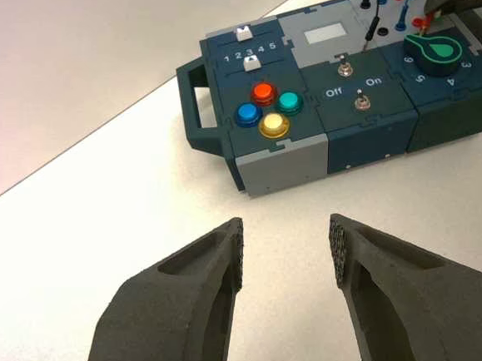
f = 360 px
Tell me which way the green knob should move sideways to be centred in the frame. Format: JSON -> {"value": "left"}
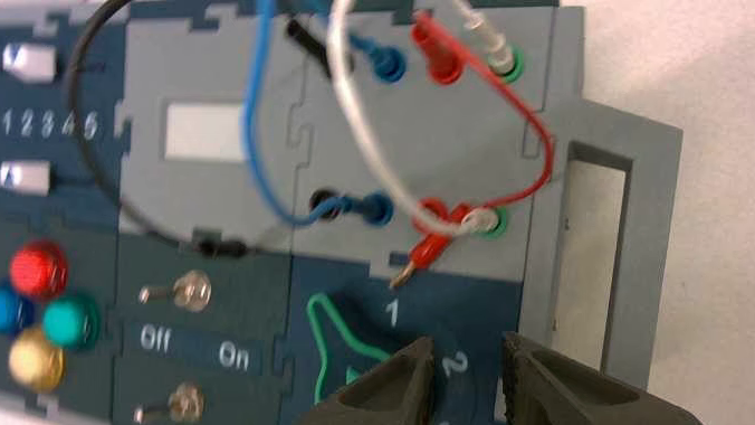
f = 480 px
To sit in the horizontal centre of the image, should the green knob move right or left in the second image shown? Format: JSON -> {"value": "right"}
